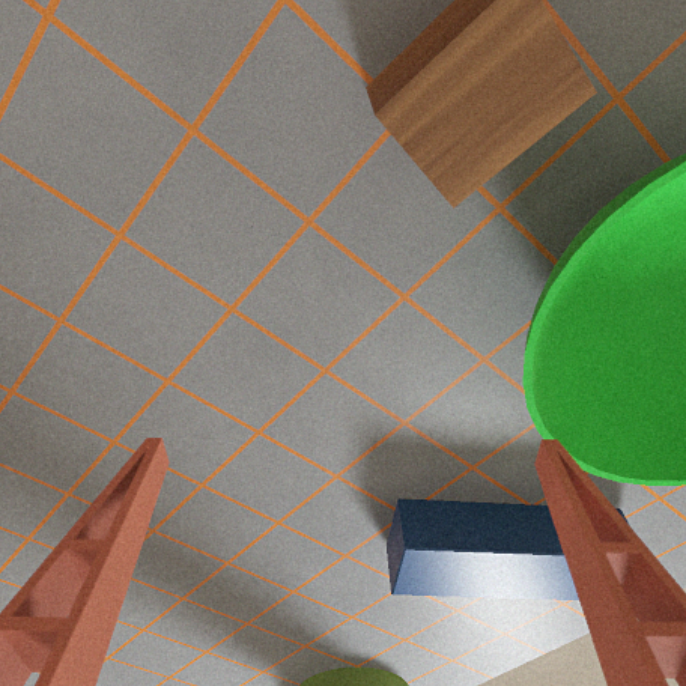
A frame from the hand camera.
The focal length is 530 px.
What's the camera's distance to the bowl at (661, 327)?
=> 22 centimeters
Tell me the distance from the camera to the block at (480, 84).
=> 13 centimeters
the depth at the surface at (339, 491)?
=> 28 centimeters
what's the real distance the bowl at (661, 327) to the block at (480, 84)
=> 14 centimeters
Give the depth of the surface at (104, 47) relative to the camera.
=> 16 centimeters
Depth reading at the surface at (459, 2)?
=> 15 centimeters
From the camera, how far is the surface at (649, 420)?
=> 23 centimeters
